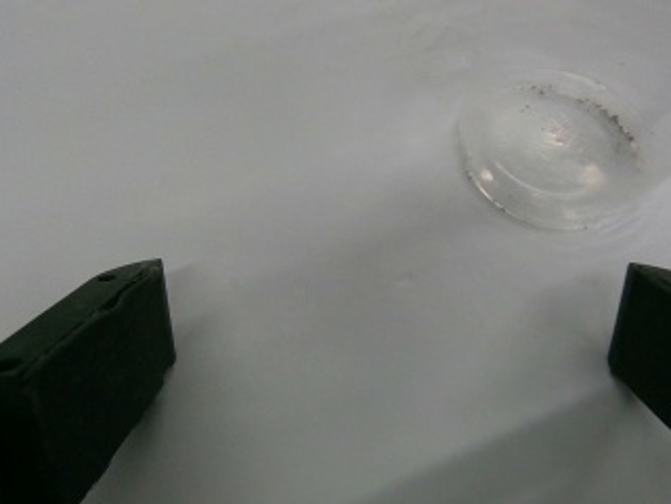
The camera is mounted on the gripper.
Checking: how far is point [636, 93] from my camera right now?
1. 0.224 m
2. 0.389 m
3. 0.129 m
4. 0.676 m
3
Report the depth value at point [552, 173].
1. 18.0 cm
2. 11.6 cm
2
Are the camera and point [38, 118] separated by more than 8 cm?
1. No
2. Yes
2
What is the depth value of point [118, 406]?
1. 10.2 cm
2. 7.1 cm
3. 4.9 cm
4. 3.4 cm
2
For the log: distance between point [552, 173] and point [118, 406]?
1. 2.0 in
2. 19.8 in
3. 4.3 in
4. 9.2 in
3
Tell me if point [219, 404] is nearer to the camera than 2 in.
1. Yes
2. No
2
